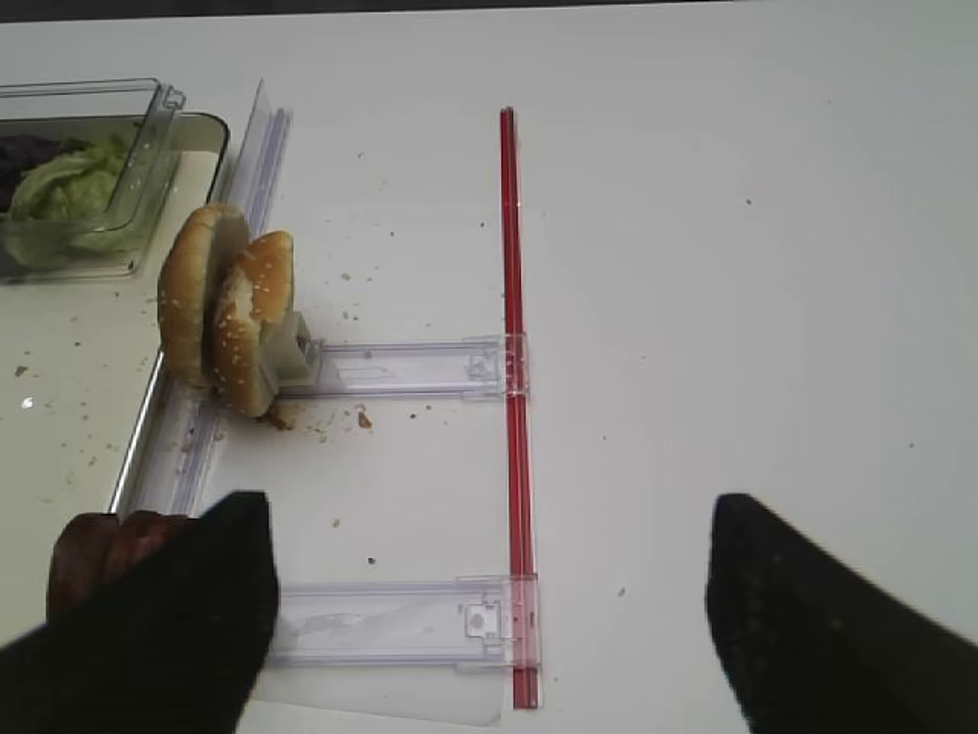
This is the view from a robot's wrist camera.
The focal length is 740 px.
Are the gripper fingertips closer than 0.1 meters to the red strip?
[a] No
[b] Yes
a
